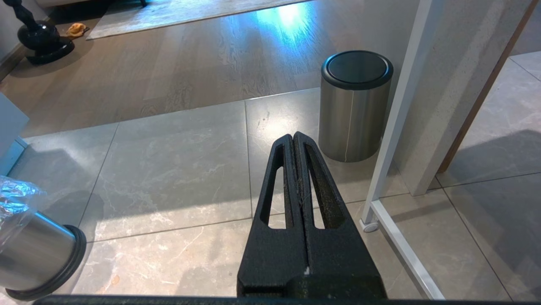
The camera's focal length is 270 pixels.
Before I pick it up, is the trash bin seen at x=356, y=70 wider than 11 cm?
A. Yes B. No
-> A.
